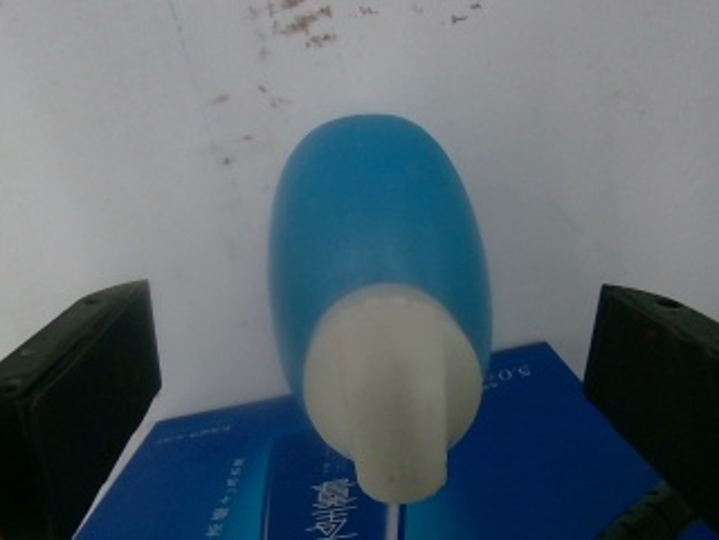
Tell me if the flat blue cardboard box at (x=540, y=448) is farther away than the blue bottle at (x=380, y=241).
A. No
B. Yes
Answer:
B
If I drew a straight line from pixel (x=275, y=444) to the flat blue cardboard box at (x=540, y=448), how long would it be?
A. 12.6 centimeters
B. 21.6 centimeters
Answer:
A
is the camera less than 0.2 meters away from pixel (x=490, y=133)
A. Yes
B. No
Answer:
B
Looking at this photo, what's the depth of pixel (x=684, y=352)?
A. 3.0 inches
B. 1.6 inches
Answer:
A
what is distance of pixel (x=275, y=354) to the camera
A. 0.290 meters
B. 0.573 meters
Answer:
A
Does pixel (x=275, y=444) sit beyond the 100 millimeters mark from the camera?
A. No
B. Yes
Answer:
B
